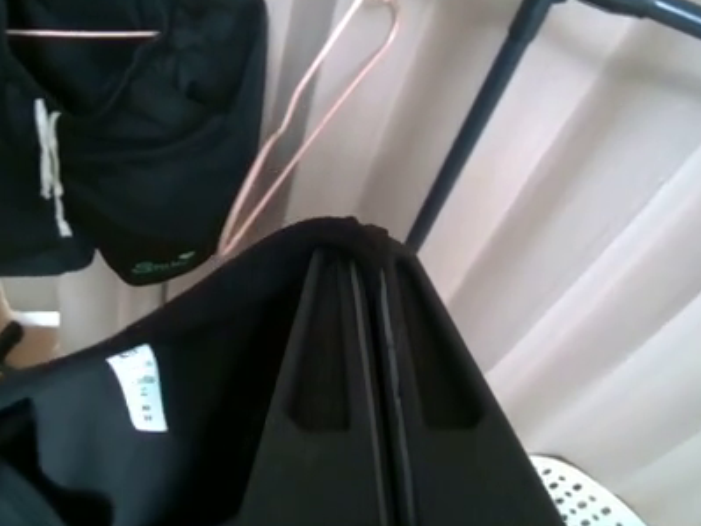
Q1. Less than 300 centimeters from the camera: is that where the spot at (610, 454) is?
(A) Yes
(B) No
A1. A

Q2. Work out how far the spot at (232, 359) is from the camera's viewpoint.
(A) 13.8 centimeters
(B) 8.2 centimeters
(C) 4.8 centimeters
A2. A

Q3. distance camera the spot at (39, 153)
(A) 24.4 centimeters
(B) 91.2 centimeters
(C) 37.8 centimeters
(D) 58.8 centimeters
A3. D

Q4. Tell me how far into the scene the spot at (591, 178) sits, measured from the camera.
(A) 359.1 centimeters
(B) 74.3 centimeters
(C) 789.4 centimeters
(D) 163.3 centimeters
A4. B

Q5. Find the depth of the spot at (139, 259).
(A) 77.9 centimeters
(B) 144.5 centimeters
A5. A

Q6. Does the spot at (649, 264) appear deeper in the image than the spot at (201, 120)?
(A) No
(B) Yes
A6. B

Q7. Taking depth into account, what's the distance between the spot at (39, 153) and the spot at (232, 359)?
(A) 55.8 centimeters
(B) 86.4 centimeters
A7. A

